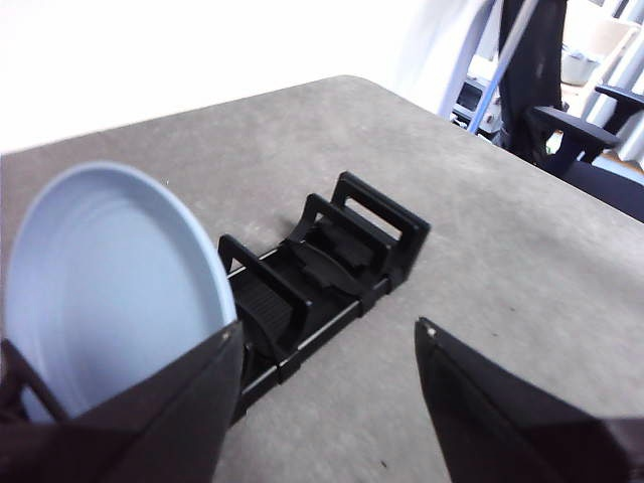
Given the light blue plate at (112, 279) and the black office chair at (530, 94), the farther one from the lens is the black office chair.
